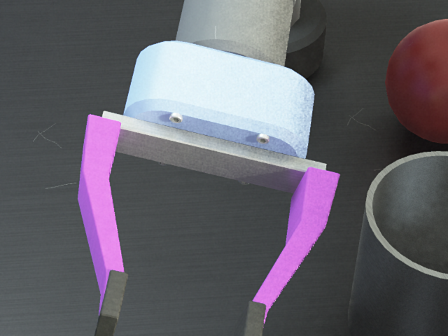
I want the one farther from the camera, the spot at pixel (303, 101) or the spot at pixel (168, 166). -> The spot at pixel (168, 166).
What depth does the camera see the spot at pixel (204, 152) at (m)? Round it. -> 0.40 m.
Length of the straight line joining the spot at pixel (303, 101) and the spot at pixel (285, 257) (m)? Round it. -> 0.07 m.
